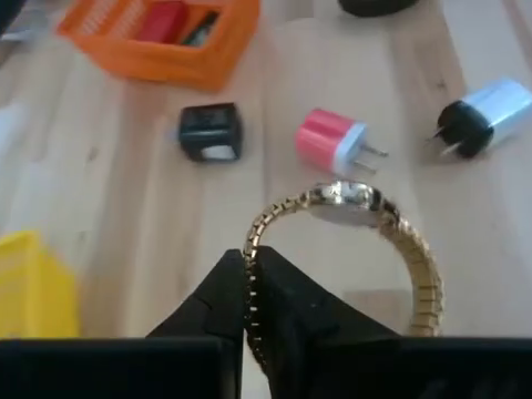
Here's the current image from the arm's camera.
Operator: In a mirrored copy of this image, which would be further right, the black cube charger seen at (211, 131) or the gold watch?
a) the black cube charger b) the gold watch
Robot: a)
Operator: In a mirror-image copy of the picture, is the pink charger seen at (333, 141) farther left than the black cube charger seen at (211, 131)?
a) no b) yes
Robot: b)
Operator: To switch this shot from landscape to portrait, suppose you rotate it a quarter turn to the right, clockwise. Would the gold watch then sit below or above the white-and-black charger seen at (488, 111)?
a) below b) above
Robot: b)
Operator: If the pink charger seen at (333, 141) and the white-and-black charger seen at (488, 111) swapped places, on which side of the pink charger seen at (333, 141) would the white-and-black charger seen at (488, 111) then be in the image, left or right?
a) right b) left
Robot: b)
